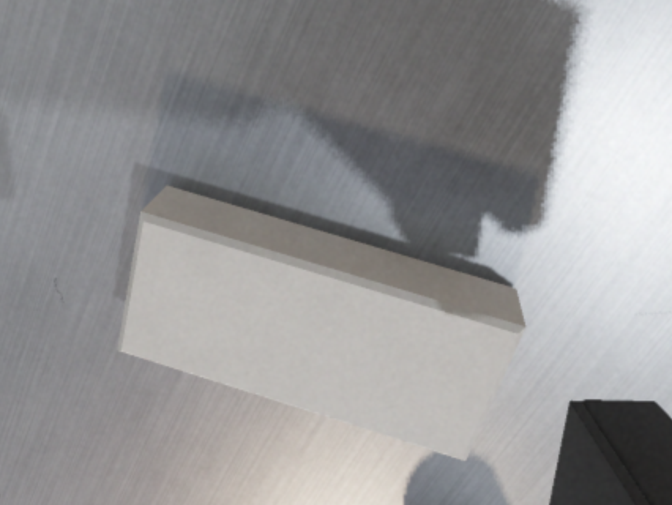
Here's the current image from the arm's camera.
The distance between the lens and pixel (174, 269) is 5.1 in.
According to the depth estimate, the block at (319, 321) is 5.1 in from the camera.
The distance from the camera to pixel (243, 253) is 5.0 in.
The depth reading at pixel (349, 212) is 5.5 in.
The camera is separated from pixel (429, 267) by 5.5 in.
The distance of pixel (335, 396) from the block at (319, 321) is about 0.6 in.
